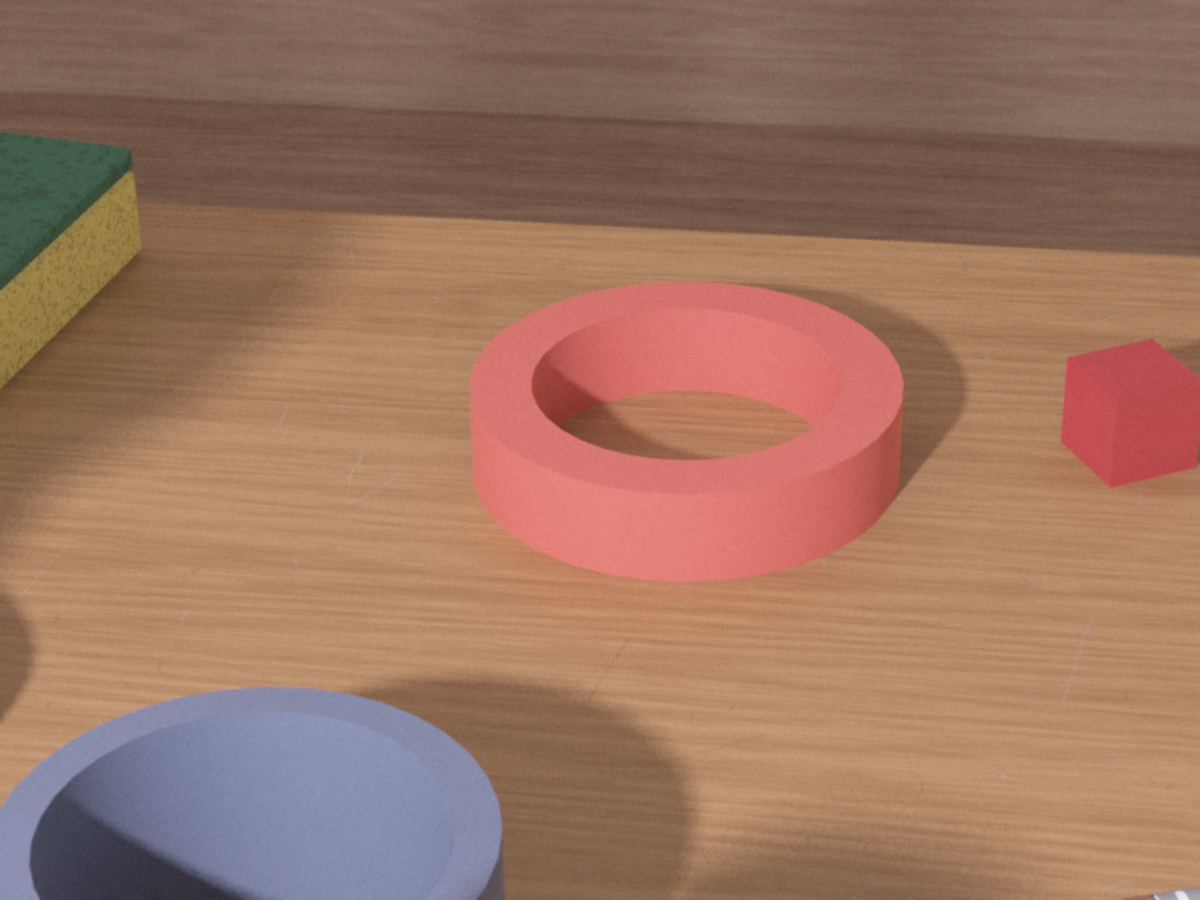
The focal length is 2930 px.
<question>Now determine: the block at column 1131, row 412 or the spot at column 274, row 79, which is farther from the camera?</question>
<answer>the spot at column 274, row 79</answer>
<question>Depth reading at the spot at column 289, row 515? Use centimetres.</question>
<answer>about 71 centimetres</answer>
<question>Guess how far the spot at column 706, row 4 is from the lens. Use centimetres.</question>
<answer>about 307 centimetres</answer>
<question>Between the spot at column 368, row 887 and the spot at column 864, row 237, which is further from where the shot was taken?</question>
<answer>the spot at column 864, row 237</answer>
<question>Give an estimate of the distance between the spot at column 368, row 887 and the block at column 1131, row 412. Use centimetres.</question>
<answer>about 24 centimetres</answer>
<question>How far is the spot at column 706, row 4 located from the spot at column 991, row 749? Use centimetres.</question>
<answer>about 250 centimetres</answer>
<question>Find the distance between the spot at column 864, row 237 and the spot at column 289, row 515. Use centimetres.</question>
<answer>about 222 centimetres</answer>
